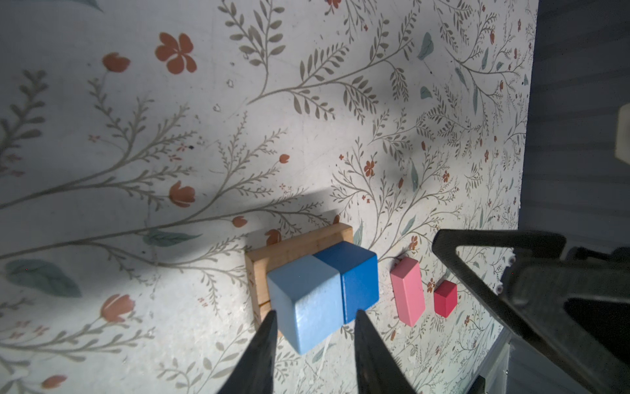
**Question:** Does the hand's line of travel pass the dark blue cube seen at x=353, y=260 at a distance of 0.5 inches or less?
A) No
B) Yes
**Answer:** A

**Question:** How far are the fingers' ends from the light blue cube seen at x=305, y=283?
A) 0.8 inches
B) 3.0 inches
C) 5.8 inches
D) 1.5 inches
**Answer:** A

